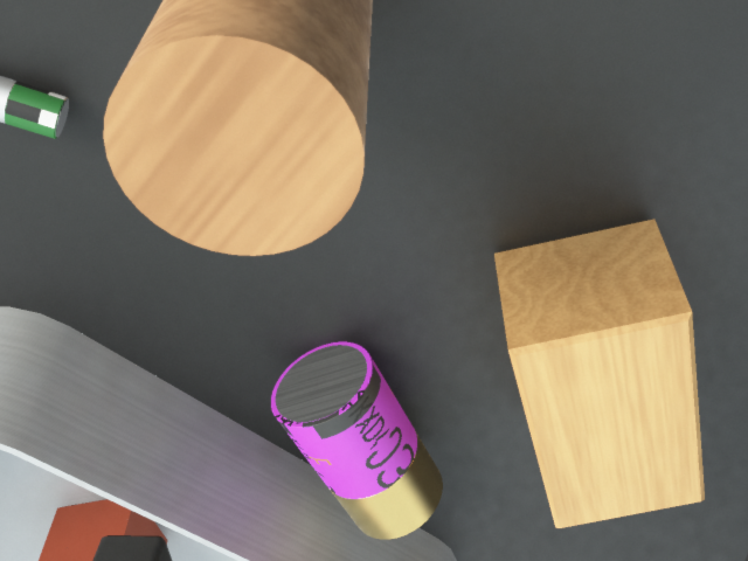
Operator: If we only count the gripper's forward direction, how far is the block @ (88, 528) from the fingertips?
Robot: approximately 10.0 centimeters
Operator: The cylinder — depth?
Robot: approximately 12.9 centimeters
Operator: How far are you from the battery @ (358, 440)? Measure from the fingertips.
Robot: approximately 12.7 centimeters
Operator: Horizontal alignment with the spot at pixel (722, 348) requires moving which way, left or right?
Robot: right
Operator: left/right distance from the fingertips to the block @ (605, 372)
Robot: 3.6 centimeters right
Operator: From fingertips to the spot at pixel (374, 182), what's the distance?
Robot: approximately 12.6 centimeters
